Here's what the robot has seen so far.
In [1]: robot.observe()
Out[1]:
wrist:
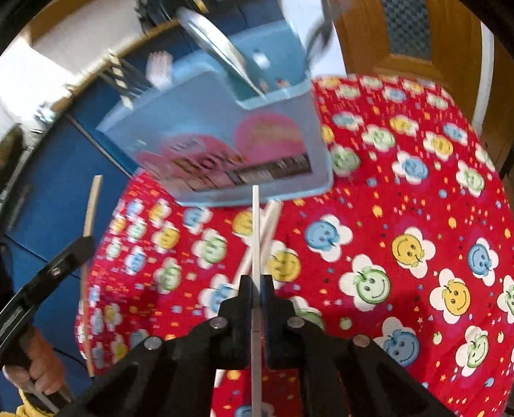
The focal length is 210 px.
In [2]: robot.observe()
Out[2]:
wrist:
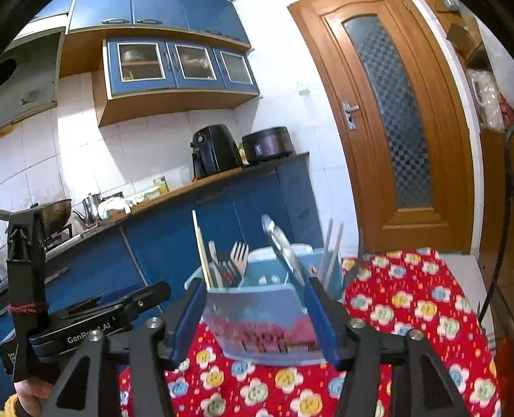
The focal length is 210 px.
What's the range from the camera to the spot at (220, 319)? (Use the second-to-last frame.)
Roughly 79mm from the viewpoint.
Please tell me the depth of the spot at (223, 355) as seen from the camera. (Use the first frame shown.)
Roughly 65mm.
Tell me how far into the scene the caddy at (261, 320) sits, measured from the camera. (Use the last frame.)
Around 217mm.
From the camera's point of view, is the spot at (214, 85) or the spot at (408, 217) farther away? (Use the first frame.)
The spot at (408, 217) is more distant.
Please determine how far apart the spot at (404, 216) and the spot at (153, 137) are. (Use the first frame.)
Around 217mm, point to point.
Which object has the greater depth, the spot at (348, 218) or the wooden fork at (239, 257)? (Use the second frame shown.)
Probably the spot at (348, 218).
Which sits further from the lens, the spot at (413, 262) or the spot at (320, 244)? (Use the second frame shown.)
The spot at (320, 244) sits farther back.
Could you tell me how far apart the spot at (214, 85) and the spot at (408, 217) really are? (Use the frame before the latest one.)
Roughly 176mm in a straight line.
